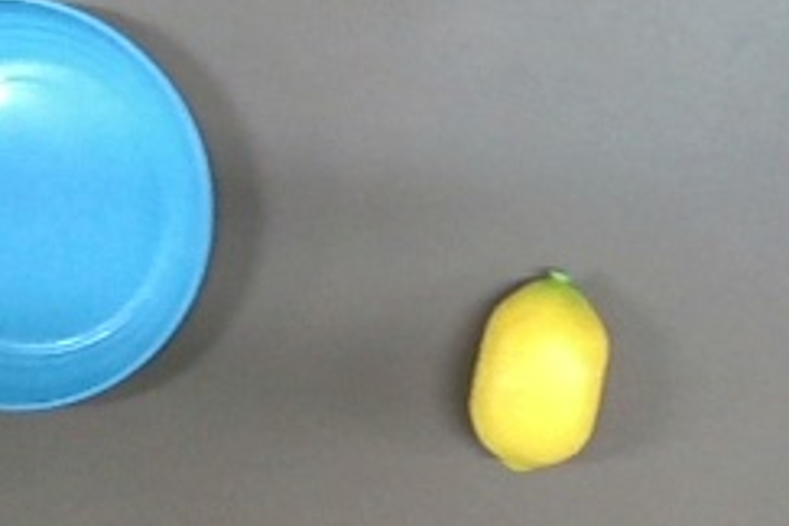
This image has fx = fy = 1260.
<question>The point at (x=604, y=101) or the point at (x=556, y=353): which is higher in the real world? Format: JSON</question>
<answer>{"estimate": "point at (x=556, y=353)"}</answer>
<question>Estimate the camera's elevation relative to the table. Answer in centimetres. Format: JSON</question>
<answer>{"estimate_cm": 60.5}</answer>
